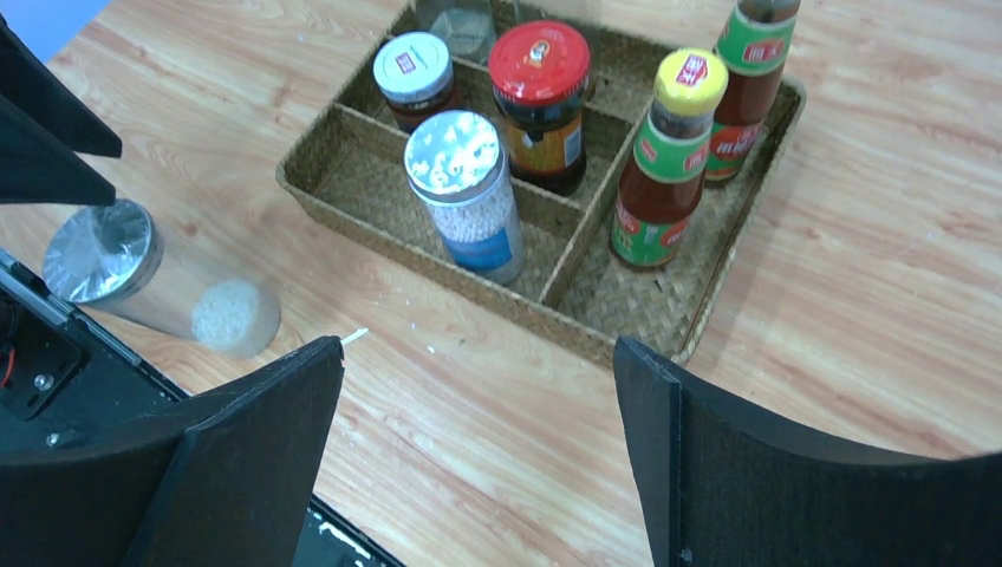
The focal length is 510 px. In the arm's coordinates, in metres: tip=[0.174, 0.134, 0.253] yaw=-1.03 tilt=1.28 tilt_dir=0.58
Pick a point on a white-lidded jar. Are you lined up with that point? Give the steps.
White-lidded jar: at (454, 152)
Spot straight below the gripper: (533, 439)
Offset right in the picture ≈ -0.030 m
Offset up in the picture ≈ 0.139 m
Picture right, in the arm's axes = (cos(yaw), sin(yaw)) = (cos(-1.03), sin(-1.03)) = (0.515, -0.857)
Picture up, in the arm's axes = (-sin(yaw), cos(yaw)) = (0.857, 0.515)
Move = offset right · picture right + offset up · picture up = -0.030 · (0.515, -0.857) + 0.139 · (0.857, 0.515) = (0.104, 0.097) m
New position = tip + move = (0.174, 0.134) + (0.104, 0.097) = (0.278, 0.231) m
Distance to move = √(0.104² + 0.097²) = 0.142 m
Lined up (within 0.02 m)? 0.142 ≥ 0.02, so no
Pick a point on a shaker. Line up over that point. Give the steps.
Shaker: at (123, 268)
Spot straight below the gripper: (533, 439)
Offset right in the picture ≈ -0.223 m
Offset up in the picture ≈ 0.081 m
Picture right, in the arm's axes = (cos(yaw), sin(yaw)) = (cos(-1.03), sin(-1.03)) = (0.515, -0.857)
Picture up, in the arm's axes = (-sin(yaw), cos(yaw)) = (0.857, 0.515)
Move = offset right · picture right + offset up · picture up = -0.223 · (0.515, -0.857) + 0.081 · (0.857, 0.515) = (-0.045, 0.233) m
New position = tip + move = (0.174, 0.134) + (-0.045, 0.233) = (0.129, 0.367) m
Distance to move = √((-0.045)² + 0.233²) = 0.237 m
Lined up before the move (within 0.02 m)? 0.237 ≥ 0.02, so no
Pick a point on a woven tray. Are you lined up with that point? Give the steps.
Woven tray: at (579, 300)
Spot straight below the gripper: (533, 439)
Offset right in the picture ≈ 0.041 m
Offset up in the picture ≈ 0.105 m
Picture right, in the arm's axes = (cos(yaw), sin(yaw)) = (cos(-1.03), sin(-1.03)) = (0.515, -0.857)
Picture up, in the arm's axes = (-sin(yaw), cos(yaw)) = (0.857, 0.515)
Move = offset right · picture right + offset up · picture up = 0.041 · (0.515, -0.857) + 0.105 · (0.857, 0.515) = (0.111, 0.019) m
New position = tip + move = (0.174, 0.134) + (0.111, 0.019) = (0.285, 0.153) m
Distance to move = √(0.111² + 0.019²) = 0.113 m
Lined up (within 0.02 m)? 0.113 ≥ 0.02, so no
